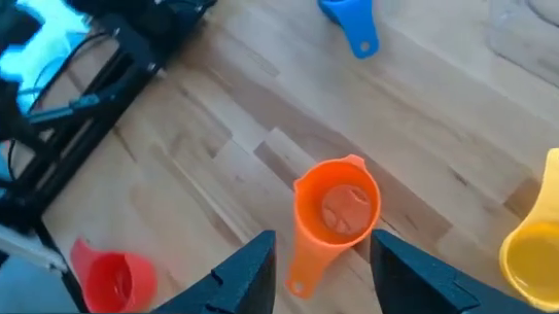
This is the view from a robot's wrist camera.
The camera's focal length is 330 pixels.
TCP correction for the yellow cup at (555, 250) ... Right by 0.224 m, down by 0.104 m
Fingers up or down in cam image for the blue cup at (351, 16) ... Up
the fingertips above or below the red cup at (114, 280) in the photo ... Above
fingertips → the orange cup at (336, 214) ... 0.267 m
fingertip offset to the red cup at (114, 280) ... Left by 0.242 m, down by 0.205 m, forward by 0.257 m
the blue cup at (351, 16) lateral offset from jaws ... Right by 0.050 m
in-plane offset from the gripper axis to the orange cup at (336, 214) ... Right by 0.034 m, down by 0.105 m
